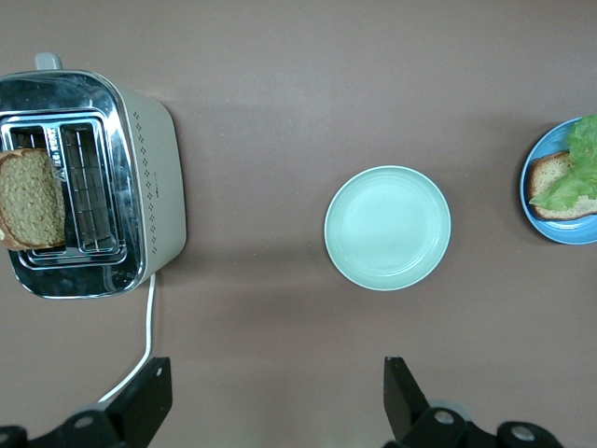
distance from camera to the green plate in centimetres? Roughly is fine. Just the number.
58

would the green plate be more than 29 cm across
nope

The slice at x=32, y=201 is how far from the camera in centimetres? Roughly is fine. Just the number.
38

